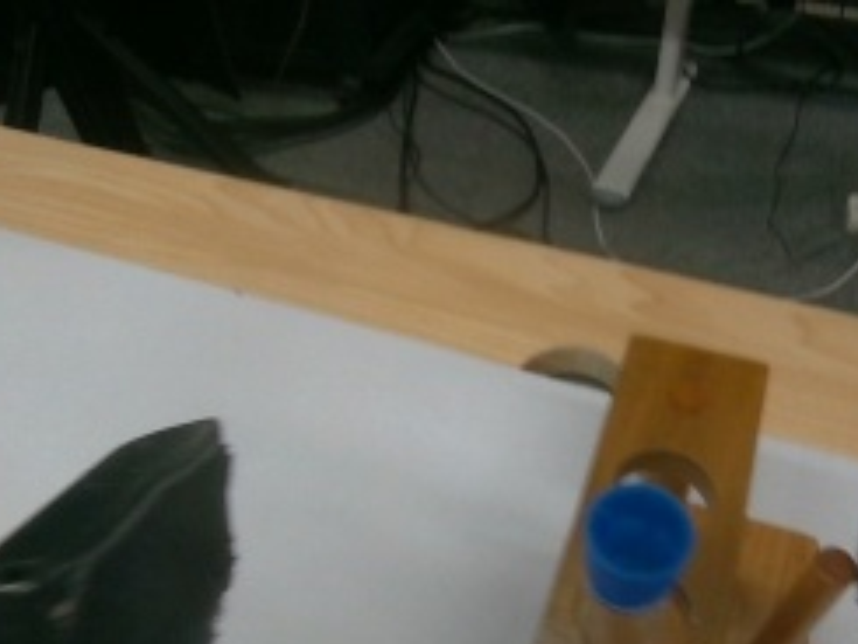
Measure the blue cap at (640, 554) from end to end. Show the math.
True span ≈ 1.9 cm
Endpoints: (640, 484), (640, 610)
Apparent span = 610 - 484 = 126 px
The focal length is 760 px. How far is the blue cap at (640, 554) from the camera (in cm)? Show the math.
Distance from the camera = focal length × true span / apparent span = 760 × 1.9 / 126 = 11.5 cm
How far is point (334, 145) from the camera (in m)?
1.550
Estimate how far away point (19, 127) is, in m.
1.332
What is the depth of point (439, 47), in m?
1.776
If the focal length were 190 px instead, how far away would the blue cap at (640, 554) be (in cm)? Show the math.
Distance from the camera = focal length × true span / apparent span = 190 × 1.9 / 126 = 2.9 cm
